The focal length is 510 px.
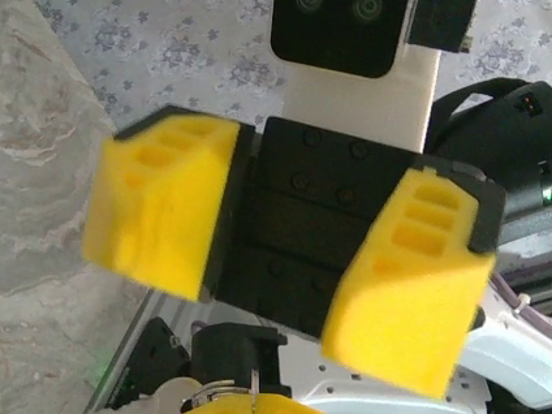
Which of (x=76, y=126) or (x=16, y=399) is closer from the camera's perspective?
(x=16, y=399)

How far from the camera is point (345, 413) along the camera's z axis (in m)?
0.42

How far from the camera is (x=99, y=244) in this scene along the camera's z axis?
0.11 meters

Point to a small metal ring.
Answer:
(195, 395)

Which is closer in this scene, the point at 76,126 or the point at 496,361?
the point at 496,361

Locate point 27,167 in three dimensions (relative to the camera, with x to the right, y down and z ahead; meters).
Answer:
(-0.225, -0.036, 0.451)

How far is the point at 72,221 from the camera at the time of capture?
1.570ft

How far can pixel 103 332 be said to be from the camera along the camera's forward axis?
0.46 meters

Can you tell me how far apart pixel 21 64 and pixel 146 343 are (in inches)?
11.94

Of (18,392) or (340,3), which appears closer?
(340,3)

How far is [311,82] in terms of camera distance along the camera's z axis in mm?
172

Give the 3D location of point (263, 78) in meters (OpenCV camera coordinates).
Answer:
(-0.016, -0.156, 0.631)

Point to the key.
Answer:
(251, 392)

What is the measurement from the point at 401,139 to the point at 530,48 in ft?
1.67

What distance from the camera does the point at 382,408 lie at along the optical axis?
0.42m

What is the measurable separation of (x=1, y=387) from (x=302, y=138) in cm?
30.8

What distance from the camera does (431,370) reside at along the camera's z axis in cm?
10.3

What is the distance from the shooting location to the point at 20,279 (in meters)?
0.40

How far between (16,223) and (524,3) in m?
0.55
